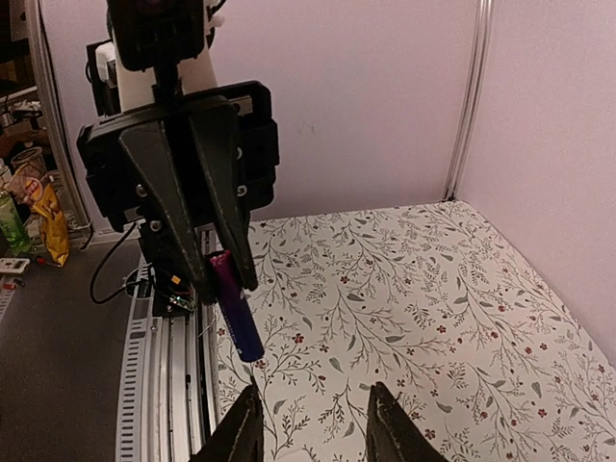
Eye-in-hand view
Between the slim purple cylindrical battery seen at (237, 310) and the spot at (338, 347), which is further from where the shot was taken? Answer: The spot at (338, 347).
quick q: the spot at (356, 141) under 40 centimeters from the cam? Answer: No.
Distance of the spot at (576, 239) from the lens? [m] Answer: ~0.533 meters.
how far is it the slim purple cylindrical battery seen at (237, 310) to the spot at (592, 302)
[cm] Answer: ~72.8 centimeters.
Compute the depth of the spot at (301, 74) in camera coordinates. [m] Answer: ~0.662 meters.
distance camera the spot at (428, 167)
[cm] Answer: ~89.2 centimeters.
